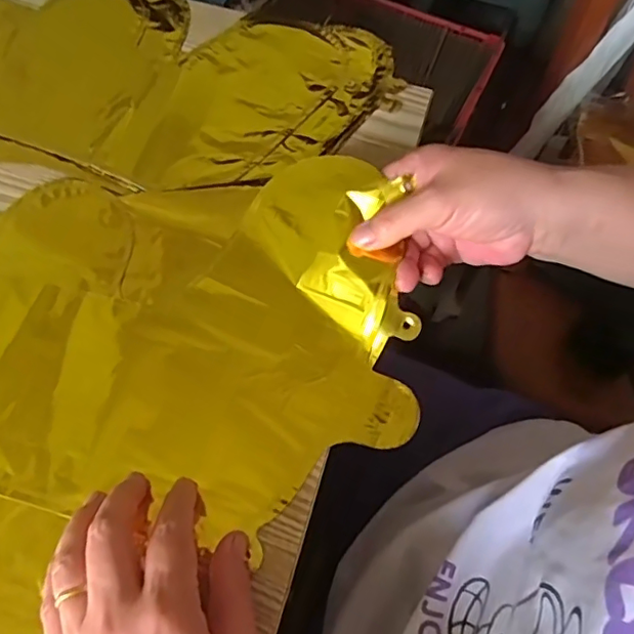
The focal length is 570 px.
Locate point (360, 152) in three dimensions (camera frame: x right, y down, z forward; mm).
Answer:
(32, -127, 435)

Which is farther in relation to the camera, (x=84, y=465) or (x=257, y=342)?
(x=257, y=342)

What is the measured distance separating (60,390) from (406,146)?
29.7cm

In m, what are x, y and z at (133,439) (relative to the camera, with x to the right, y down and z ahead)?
(-0.103, 0.068, 0.319)

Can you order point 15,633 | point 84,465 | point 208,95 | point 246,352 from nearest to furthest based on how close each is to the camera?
point 15,633, point 84,465, point 246,352, point 208,95

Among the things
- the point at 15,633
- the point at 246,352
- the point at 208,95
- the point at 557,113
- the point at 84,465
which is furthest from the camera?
the point at 557,113

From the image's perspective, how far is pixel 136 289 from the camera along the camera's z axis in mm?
362

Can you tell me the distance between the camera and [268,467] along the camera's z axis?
1.042ft

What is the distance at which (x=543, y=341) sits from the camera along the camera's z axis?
742 millimetres

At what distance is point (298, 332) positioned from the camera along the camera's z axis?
1.164 ft

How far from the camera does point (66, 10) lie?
47.8 centimetres

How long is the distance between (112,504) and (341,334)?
0.520ft

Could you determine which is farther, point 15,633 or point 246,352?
point 246,352

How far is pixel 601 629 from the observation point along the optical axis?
0.213 meters

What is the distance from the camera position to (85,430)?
318 mm

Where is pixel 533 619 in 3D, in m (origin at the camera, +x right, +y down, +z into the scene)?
(0.090, 0.127, 0.261)

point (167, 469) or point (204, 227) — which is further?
point (204, 227)

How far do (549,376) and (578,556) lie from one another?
526mm

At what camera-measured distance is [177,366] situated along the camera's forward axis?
0.339 meters

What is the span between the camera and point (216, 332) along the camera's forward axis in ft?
1.154

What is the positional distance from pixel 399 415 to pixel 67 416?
0.189 meters

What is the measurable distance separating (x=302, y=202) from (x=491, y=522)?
0.224 m

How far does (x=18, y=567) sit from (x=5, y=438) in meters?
0.068
